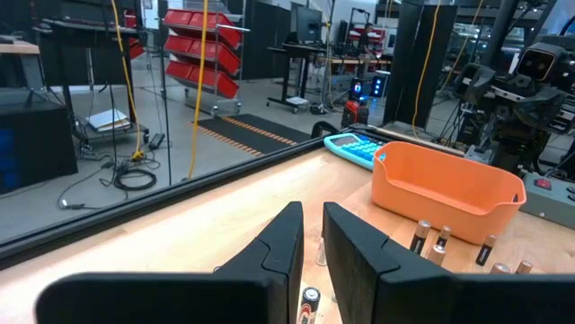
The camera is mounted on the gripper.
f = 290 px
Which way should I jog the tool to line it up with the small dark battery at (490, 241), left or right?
Right
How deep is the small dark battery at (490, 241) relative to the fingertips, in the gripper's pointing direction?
20.7 cm
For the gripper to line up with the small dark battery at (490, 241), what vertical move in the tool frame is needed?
Down: 15.5 cm
